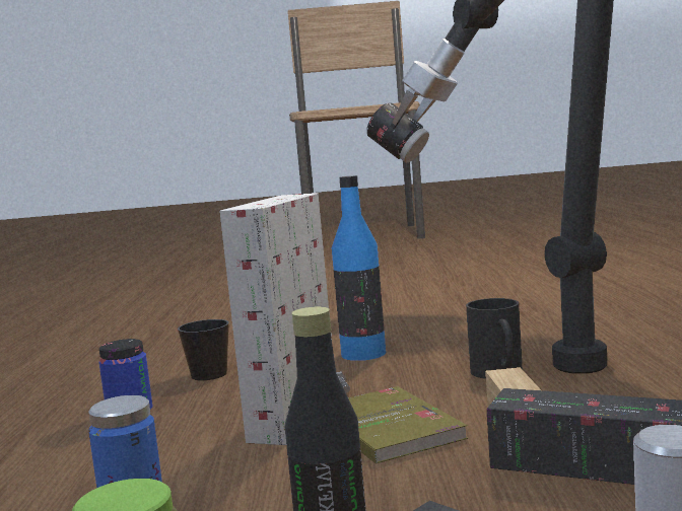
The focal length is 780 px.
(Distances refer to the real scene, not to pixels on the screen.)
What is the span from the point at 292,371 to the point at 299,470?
36.0 cm

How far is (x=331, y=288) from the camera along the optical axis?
6.288 feet

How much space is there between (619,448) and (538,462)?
0.09 meters

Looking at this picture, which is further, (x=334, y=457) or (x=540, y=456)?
(x=540, y=456)

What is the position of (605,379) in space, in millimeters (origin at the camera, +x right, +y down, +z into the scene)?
(369, 174, 1082)

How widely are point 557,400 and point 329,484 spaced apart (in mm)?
324

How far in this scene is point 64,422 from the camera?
43.79 inches

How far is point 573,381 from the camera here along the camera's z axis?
3.561ft

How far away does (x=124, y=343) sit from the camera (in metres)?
1.11

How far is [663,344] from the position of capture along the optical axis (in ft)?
4.00

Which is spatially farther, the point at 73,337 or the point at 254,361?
the point at 73,337

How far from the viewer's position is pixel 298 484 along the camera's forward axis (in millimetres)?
622

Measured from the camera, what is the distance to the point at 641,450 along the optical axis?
54.8 cm

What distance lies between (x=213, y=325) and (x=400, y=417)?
1.476ft

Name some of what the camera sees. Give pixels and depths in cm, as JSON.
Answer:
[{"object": "jar", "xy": [399, 137], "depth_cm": 152.6}, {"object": "book", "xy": [402, 425], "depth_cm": 93.7}]

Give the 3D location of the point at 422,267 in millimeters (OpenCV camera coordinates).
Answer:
(221, 32, 2099)

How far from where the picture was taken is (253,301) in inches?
36.75

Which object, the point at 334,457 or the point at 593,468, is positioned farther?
the point at 593,468
